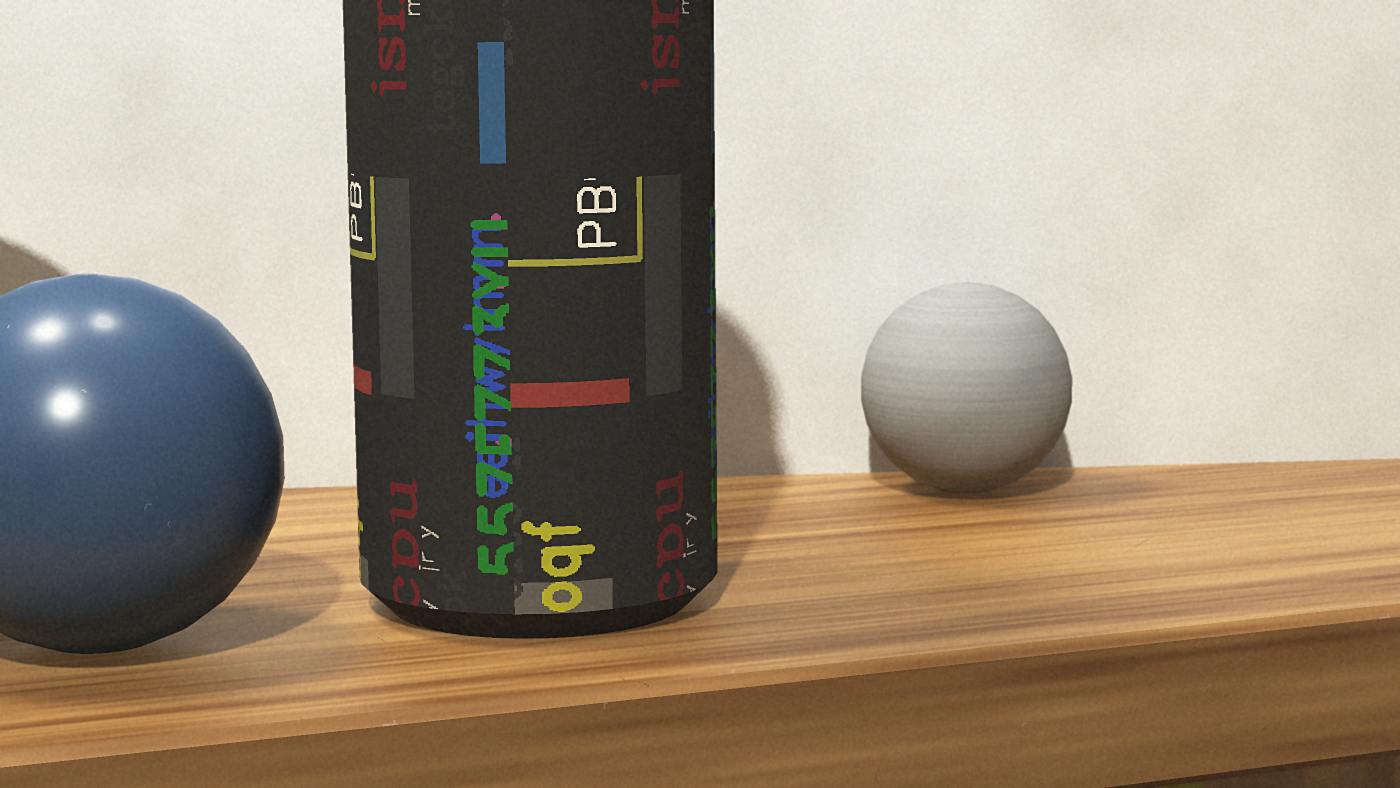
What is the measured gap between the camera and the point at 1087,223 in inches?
23.09

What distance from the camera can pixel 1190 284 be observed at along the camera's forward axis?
591 millimetres

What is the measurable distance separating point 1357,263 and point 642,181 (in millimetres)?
247

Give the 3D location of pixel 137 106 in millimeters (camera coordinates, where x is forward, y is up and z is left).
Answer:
(559, 67, 132)

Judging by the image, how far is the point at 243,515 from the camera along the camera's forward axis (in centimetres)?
40.8

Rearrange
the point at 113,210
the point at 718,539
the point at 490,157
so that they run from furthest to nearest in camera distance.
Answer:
the point at 113,210 > the point at 718,539 > the point at 490,157

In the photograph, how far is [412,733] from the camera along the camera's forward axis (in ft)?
1.265

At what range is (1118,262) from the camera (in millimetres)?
589

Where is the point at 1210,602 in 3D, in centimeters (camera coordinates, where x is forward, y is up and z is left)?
(45.4, -4.0, -9.7)

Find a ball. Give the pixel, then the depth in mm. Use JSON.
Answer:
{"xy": [966, 387], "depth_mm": 536}

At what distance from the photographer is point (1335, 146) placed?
59.0 cm

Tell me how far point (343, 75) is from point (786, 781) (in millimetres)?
230

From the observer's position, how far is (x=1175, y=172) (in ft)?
1.925

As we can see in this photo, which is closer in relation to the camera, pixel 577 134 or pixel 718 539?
pixel 577 134

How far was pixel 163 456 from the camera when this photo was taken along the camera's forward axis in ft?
1.293

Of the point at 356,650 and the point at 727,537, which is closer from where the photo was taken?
the point at 356,650

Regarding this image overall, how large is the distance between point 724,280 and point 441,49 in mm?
178

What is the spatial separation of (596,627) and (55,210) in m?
0.204
